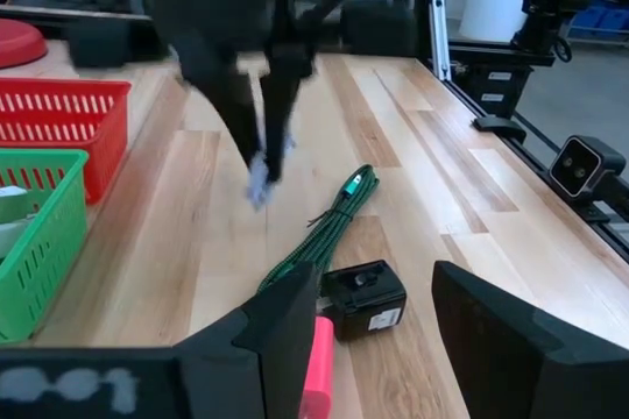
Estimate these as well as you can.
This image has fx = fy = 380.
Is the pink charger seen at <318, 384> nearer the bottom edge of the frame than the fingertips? Yes.
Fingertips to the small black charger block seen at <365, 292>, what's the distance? Right now, the small black charger block seen at <365, 292> is 9.9cm from the gripper tips.
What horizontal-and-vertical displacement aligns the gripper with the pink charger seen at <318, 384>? Aiming the tool tip at the pink charger seen at <318, 384> without moving forward requires 2.1cm left and 6.8cm down.
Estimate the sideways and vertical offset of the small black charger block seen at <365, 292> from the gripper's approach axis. The in-plane displacement from the gripper axis to the small black charger block seen at <365, 292> amounts to 0.2cm right and 5.5cm down.
